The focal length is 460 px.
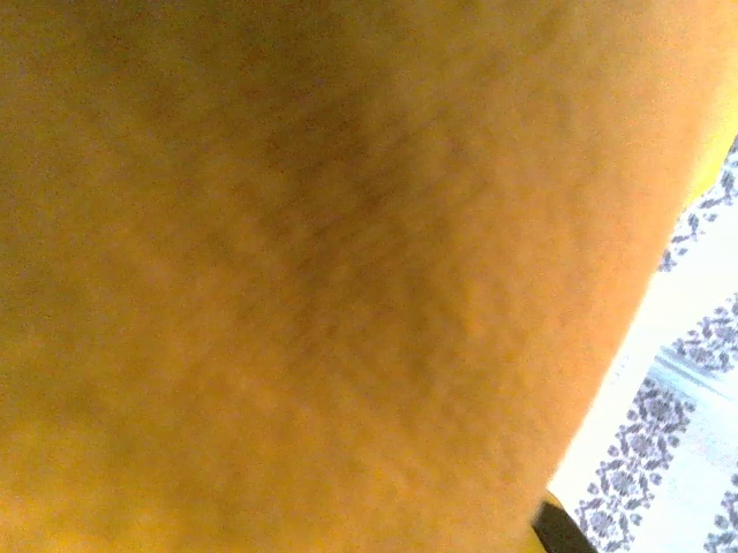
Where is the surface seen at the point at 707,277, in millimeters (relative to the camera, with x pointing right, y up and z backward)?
(396, 4, -514)

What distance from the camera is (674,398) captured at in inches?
24.72

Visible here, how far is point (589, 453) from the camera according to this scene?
59.9cm

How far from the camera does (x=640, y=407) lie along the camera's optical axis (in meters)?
0.625

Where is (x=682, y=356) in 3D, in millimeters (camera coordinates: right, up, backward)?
(444, -106, -621)

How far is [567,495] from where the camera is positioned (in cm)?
57.4

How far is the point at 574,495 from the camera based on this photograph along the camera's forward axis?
0.573 meters

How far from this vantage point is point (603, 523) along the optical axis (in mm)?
554

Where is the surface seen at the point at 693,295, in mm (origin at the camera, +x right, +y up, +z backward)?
(402, -18, -543)

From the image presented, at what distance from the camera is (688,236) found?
0.494 metres

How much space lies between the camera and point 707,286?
1.713 feet

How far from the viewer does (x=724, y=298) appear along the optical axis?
0.519m

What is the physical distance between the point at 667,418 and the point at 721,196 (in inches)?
12.92
